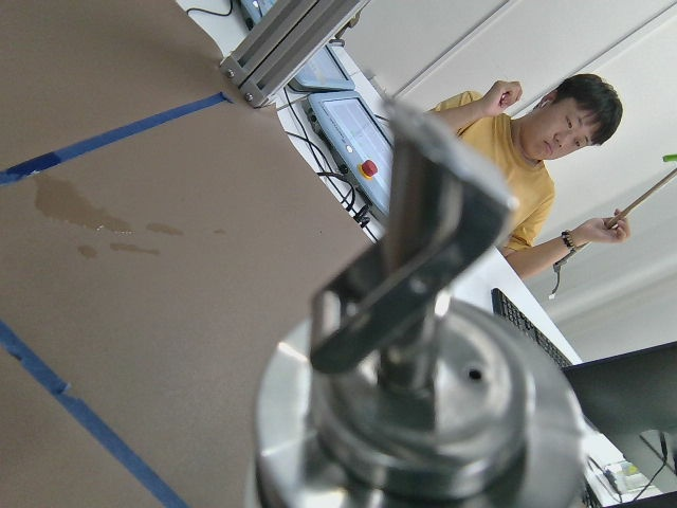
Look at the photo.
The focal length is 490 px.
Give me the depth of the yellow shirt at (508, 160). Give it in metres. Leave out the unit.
1.414
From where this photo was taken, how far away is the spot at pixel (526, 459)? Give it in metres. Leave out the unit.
0.137
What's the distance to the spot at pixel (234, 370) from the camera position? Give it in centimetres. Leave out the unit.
38.1
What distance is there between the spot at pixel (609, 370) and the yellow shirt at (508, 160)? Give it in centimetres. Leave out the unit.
80.0
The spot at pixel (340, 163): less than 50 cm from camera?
No.
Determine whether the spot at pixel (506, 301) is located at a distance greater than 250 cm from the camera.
No.
